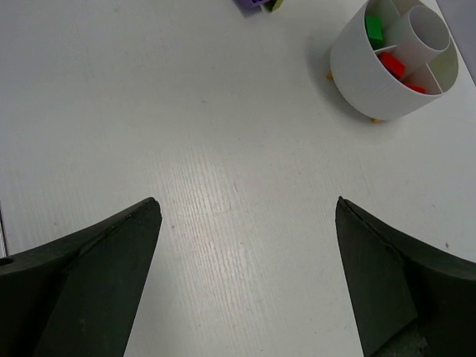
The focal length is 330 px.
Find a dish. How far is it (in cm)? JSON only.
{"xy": [361, 82], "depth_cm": 39.1}
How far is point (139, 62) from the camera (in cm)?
35.8
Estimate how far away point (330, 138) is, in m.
0.424
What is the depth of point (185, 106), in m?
0.364
